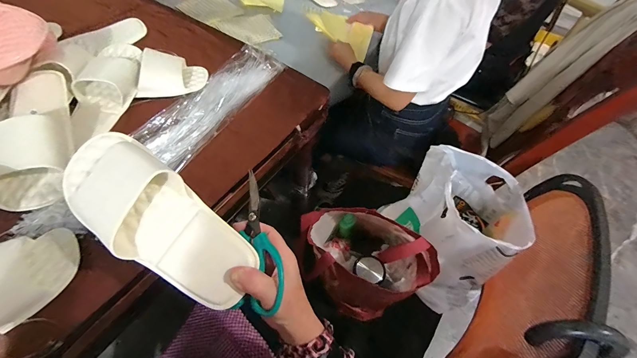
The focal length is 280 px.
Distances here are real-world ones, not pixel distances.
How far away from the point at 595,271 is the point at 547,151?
31.8 cm

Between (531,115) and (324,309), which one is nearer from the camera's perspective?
(324,309)

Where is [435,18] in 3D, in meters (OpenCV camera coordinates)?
(0.228, -0.312, 0.551)

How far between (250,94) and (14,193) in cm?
40.4

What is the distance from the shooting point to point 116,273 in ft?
1.30

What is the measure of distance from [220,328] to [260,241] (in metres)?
0.35

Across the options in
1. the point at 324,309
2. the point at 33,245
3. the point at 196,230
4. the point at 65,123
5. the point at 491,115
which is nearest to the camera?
the point at 196,230

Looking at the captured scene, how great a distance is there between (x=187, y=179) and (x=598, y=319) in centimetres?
62.4

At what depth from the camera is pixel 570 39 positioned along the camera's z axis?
2.518 ft

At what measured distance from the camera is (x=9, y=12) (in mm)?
460

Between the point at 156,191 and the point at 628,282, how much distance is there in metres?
1.94

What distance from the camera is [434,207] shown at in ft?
1.98

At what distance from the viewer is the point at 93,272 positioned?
0.38 metres

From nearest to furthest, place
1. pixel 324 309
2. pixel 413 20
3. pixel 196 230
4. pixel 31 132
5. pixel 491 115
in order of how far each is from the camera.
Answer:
pixel 196 230, pixel 31 132, pixel 413 20, pixel 324 309, pixel 491 115

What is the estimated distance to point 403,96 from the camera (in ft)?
2.37

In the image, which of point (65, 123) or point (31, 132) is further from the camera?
point (65, 123)

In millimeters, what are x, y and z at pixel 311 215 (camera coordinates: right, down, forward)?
(-13, 74, 573)

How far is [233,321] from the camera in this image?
1.835 ft

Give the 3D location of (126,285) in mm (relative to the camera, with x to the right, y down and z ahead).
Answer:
(-270, 150, 401)

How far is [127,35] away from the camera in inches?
23.91

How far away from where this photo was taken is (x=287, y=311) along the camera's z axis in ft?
1.00

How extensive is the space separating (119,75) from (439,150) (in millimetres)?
703
